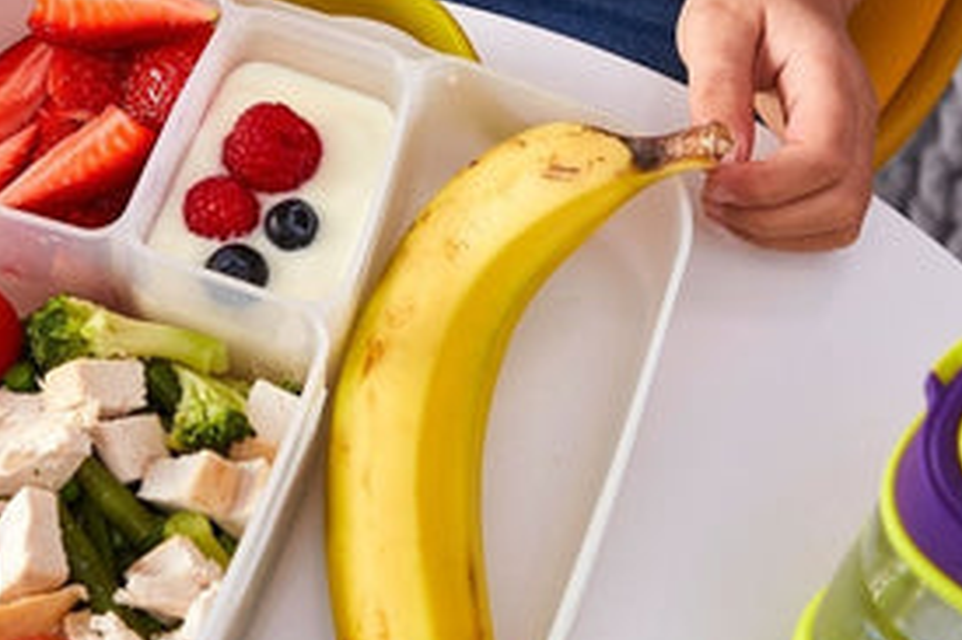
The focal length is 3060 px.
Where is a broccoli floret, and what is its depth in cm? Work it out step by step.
Location: (113, 337)
Endpoints: (26, 326), (225, 351)
Size in the image = √((225 - 26)² + (351 - 326)²) = 201 px
Physical size ≈ 5.2 cm
Distance = focal length · physical size / size in the image = 3060 · 5.2 / 201 = 79.2 cm
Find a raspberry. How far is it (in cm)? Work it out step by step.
Location: (271, 148)
Endpoints: (222, 145), (320, 148)
Size in the image = √((320 - 222)² + (148 - 145)²) = 98 px
Physical size ≈ 2.6 cm
Distance = focal length · physical size / size in the image = 3060 · 2.6 / 98 = 81.2 cm
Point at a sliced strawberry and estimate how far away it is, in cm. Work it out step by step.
Location: (110, 8)
Endpoints: (33, 5), (215, 12)
Size in the image = √((215 - 33)² + (12 - 5)²) = 182 px
Physical size ≈ 4.9 cm
Distance = focal length · physical size / size in the image = 3060 · 4.9 / 182 = 82.4 cm
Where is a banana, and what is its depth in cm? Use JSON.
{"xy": [446, 431], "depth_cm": 78.2}
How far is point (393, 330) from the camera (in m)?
0.79
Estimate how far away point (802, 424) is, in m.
0.80
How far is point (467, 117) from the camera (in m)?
0.83
